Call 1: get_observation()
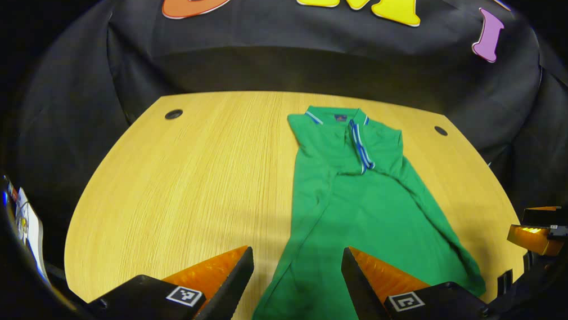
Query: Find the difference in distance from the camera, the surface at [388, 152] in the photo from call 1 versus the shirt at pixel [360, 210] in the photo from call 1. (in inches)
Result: 3.1 in
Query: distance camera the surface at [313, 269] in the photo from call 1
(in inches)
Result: 7.9 in
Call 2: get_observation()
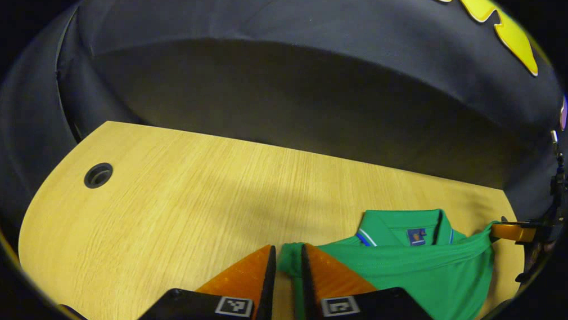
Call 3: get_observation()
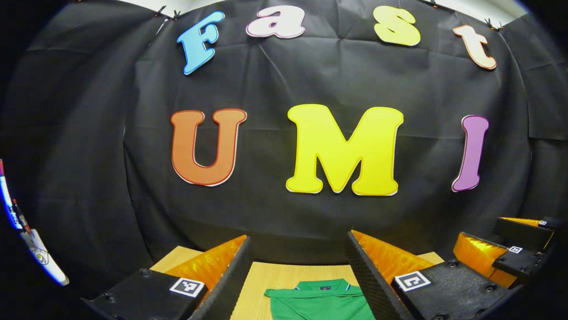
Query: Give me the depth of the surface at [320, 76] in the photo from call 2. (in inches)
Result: 6.3 in
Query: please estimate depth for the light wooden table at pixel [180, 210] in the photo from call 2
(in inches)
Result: 6.6 in
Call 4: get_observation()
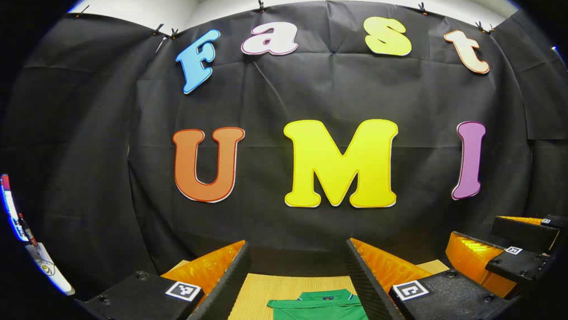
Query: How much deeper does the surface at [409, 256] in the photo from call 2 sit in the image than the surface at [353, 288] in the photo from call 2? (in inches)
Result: 2.6 in
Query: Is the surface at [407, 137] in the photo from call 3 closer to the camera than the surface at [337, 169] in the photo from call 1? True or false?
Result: False
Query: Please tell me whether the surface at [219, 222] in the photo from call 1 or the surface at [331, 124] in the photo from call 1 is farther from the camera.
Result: The surface at [331, 124] in the photo from call 1
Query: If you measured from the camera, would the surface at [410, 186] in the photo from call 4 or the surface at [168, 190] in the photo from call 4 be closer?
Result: The surface at [410, 186] in the photo from call 4
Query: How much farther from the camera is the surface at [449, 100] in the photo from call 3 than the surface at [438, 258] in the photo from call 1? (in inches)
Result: 7.1 in
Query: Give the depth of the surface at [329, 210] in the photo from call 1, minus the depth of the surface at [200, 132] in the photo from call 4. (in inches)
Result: -12.1 in
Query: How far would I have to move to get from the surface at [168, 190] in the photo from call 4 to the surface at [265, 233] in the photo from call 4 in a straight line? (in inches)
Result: 16.2 in
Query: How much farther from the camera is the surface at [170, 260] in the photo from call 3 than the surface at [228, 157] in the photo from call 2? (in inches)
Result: 9.5 in
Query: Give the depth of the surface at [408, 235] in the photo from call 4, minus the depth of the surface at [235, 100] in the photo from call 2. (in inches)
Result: 10.0 in
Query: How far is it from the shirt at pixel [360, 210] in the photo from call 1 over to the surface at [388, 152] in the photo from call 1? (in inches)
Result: 6.6 in
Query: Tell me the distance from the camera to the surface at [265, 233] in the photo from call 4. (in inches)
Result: 20.7 in
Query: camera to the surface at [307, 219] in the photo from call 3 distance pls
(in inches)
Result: 19.2 in
